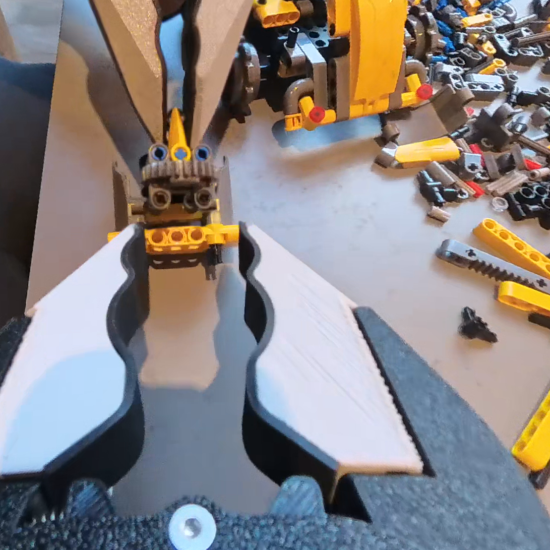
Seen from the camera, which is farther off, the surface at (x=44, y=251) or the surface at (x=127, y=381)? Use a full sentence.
Out of the surface at (x=44, y=251) and the surface at (x=127, y=381), the one further from the camera is the surface at (x=44, y=251).
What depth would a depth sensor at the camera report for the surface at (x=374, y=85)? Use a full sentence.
The surface at (x=374, y=85) appears at a camera distance of 22.0 cm.
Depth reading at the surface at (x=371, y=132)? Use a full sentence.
The camera depth at the surface at (x=371, y=132) is 25.7 cm.
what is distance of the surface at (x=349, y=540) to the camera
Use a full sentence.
In this image, the depth of the surface at (x=349, y=540) is roughly 5.4 cm.
